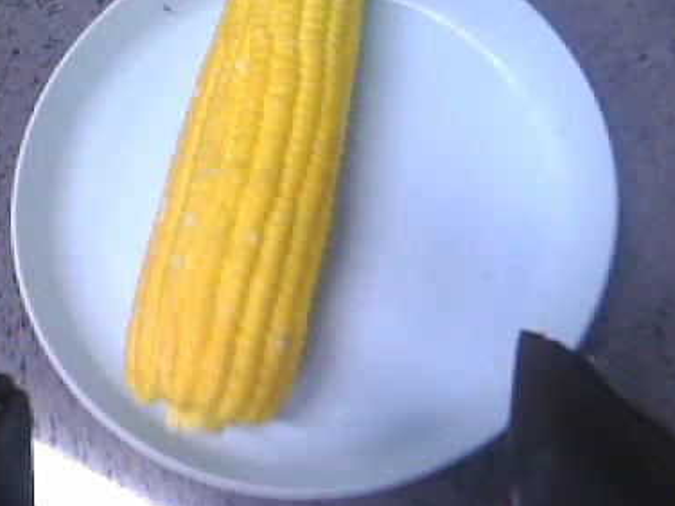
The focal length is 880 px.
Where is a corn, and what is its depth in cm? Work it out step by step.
Location: (221, 305)
Edges: (185, 124), (339, 157)
Span in pixels = √((339 − 185)² + (157 − 124)²) = 157 px
Actual span ≈ 4.6 cm
Depth = focal length × actual span / span in pixels = 880 × 4.6 / 157 = 25.8 cm
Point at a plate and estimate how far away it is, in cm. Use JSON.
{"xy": [473, 228], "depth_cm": 28.1}
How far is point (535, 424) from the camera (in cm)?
10.8
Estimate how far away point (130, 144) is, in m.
0.300
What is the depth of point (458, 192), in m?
0.285
